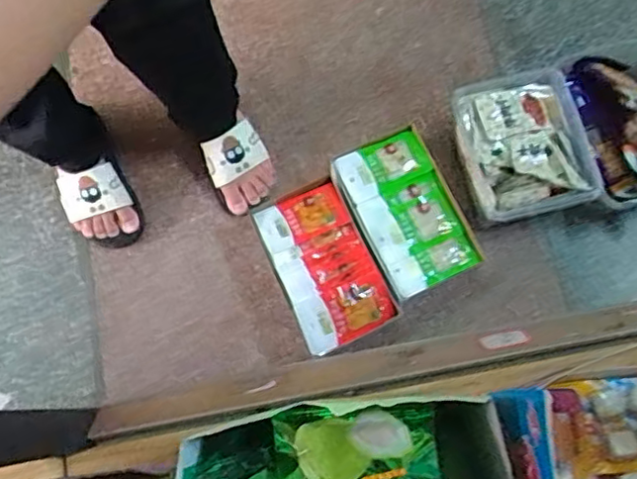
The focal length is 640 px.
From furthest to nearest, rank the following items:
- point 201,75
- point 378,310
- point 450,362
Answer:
point 201,75
point 378,310
point 450,362

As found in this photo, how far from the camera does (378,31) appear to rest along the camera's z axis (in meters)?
0.995

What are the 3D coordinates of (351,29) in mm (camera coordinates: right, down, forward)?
(53, -335, 1017)

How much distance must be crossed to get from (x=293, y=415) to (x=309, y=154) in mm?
656

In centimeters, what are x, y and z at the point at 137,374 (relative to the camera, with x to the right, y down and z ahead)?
(-26.7, 20.0, 94.4)

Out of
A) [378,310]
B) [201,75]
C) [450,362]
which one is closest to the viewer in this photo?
[450,362]

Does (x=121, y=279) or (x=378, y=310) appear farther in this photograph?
(x=121, y=279)

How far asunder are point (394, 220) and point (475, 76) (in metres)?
0.268

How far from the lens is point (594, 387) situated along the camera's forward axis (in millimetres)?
463

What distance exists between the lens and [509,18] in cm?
96.7

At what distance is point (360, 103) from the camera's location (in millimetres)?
1020

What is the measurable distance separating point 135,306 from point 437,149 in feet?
1.750

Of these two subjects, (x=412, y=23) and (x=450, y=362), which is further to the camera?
(x=412, y=23)

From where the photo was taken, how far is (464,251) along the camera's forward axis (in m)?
0.935

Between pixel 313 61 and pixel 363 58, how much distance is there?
0.266 ft

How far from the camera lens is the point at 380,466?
1.107ft

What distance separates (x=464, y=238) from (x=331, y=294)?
0.704 feet

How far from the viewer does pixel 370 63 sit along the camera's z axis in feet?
3.335

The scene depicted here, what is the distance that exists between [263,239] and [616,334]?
20.28 inches

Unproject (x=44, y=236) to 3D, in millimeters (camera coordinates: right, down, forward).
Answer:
(-423, -5, 984)

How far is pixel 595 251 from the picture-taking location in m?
1.053

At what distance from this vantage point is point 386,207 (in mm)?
905
